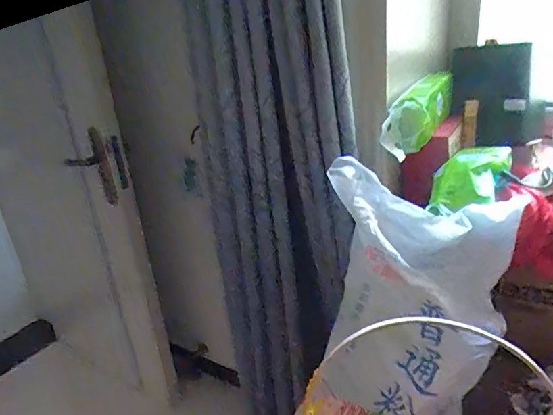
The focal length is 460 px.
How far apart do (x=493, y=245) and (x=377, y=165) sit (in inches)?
13.75

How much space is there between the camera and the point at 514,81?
1133 millimetres

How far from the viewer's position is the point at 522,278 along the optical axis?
983 mm

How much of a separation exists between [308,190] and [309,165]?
0.081 metres

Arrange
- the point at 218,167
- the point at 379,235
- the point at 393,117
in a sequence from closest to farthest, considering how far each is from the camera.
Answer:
the point at 379,235 → the point at 393,117 → the point at 218,167

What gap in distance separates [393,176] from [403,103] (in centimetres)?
22.7

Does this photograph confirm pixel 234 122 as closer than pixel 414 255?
No

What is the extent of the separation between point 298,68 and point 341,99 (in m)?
0.116

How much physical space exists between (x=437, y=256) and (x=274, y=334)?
0.627 metres

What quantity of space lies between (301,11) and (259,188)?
0.447m

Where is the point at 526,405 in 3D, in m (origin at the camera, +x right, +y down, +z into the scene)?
(0.511, 0.404, 0.948)

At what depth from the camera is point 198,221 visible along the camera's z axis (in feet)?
4.012

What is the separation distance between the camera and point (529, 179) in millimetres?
1130

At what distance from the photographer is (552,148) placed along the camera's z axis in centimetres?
125.8

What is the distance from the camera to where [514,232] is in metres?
0.906

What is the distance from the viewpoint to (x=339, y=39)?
2.988 feet

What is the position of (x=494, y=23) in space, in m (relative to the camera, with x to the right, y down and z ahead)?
(0.638, -0.537, 1.357)

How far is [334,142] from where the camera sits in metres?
1.066

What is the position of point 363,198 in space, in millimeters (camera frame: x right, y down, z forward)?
(165, -17, 879)

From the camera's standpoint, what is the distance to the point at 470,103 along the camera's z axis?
115.1 centimetres

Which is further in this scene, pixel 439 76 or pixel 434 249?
pixel 439 76

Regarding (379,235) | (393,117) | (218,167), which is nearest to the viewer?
(379,235)

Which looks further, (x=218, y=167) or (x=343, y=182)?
(x=218, y=167)
